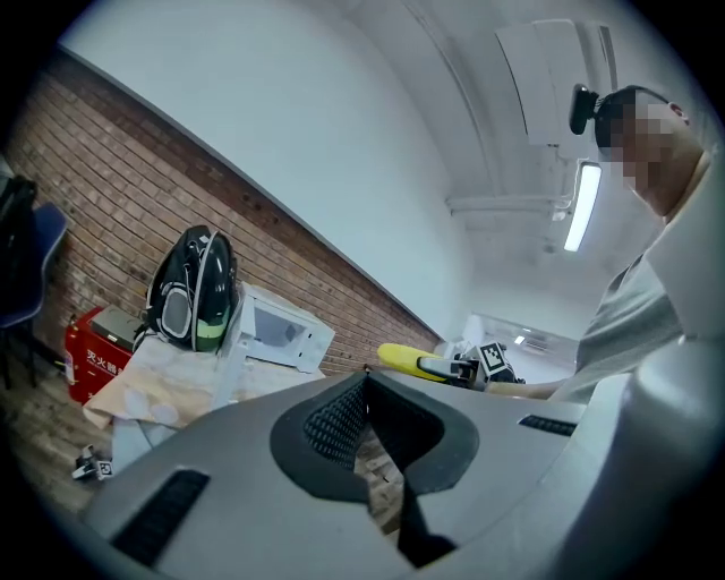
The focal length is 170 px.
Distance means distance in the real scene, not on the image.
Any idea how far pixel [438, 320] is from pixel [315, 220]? Roughly 2.02 m.
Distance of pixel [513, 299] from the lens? Roughly 2.28 m.
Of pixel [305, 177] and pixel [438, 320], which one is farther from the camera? Pixel [438, 320].
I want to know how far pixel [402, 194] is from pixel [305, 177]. Roughly 0.78 m.
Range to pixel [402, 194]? Roughly 1.21 m.
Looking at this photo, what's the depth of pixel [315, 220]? Roughly 0.83 m.
